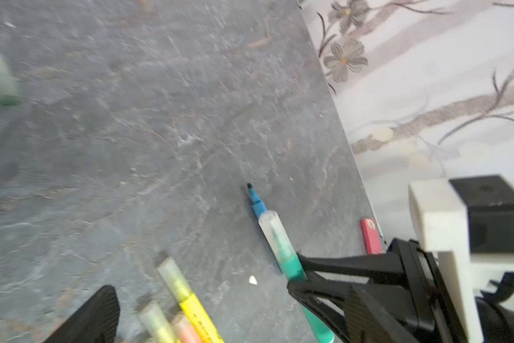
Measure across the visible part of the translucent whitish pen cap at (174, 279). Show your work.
True span ~ 3.7 cm
Edges: (163, 261), (187, 298)
Span in pixels = sqrt((187 - 163)**2 + (298 - 261)**2) = 44 px
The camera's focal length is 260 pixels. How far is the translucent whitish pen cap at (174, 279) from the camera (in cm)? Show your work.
Distance from the camera = focal length * true span / span in pixels = 260 * 3.7 / 44 = 21.9 cm
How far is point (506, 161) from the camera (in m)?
0.511
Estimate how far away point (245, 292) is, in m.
0.288
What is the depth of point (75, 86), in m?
0.225
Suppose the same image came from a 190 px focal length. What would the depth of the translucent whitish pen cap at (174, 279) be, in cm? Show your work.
Distance from the camera = focal length * true span / span in pixels = 190 * 3.7 / 44 = 16.0 cm
